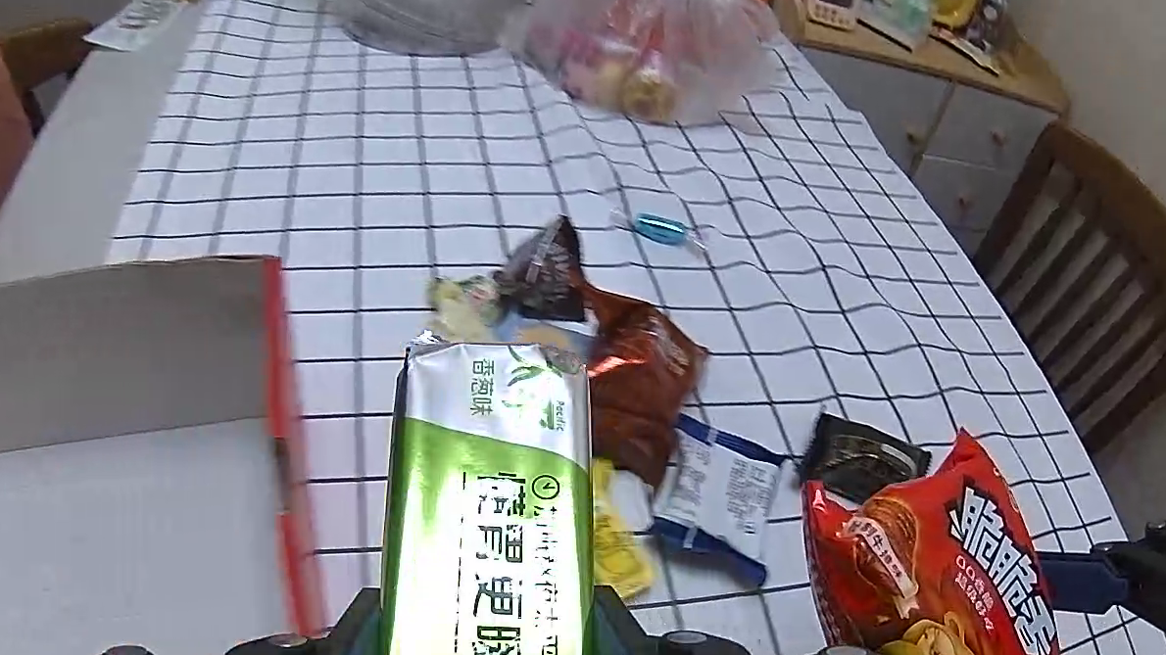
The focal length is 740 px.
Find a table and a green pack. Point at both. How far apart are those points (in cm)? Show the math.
Table: at (396, 170), depth ≈ 50.8 cm
Green pack: at (484, 563), depth ≈ 13.6 cm
Gap in the image plane ≈ 22.3 cm
Depth gap = 50.8 - 13.6 = 37.2 cm
Distance = sqrt(gap in the image plane^2 + depth gap^2) = sqrt(22.3^2 + 37.2^2) = 43.4 cm
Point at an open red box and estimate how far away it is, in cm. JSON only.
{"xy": [3, 484], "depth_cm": 32.7}
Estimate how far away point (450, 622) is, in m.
0.13
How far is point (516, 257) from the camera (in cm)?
41.7
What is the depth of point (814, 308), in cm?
46.7
